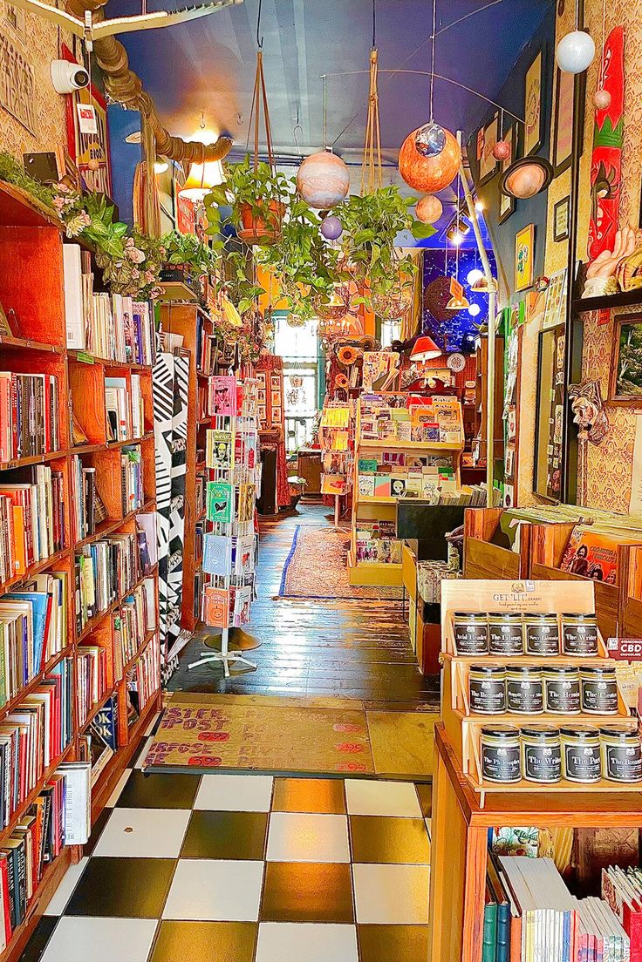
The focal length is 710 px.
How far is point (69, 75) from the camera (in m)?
3.613
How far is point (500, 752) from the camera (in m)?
1.606
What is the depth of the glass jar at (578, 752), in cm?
162.7
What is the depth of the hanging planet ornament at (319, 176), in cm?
306.8
